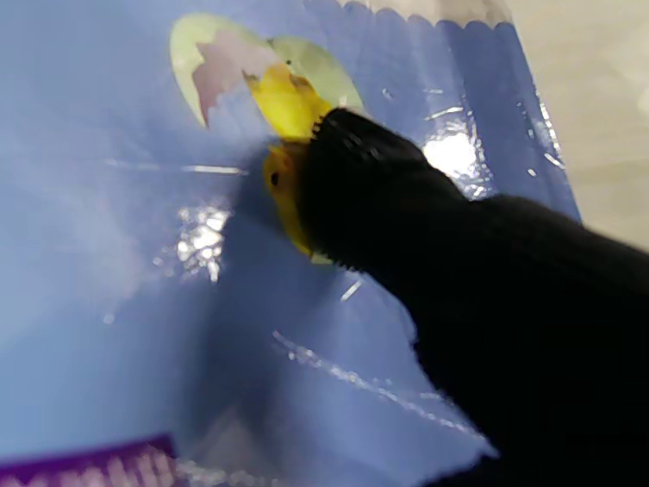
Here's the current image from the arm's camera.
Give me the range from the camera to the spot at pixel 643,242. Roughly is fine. 49 centimetres.
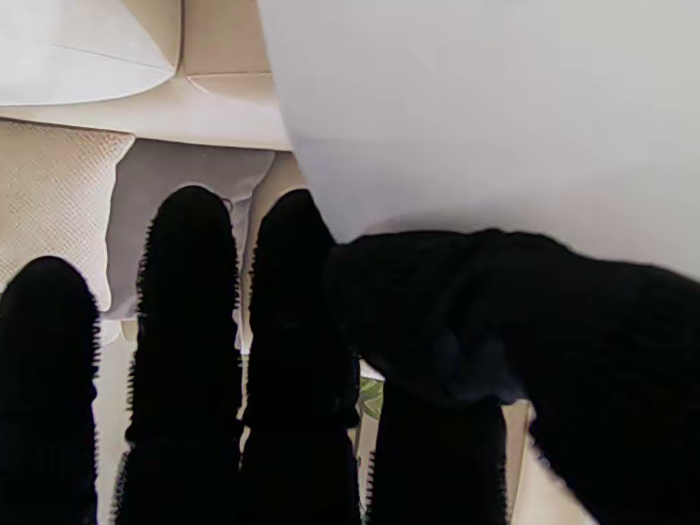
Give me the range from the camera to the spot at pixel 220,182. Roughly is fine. 51 centimetres.
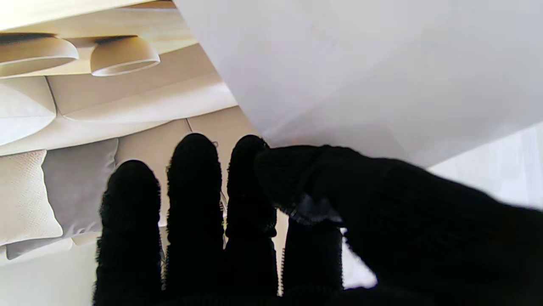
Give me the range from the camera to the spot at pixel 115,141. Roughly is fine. 48 centimetres.
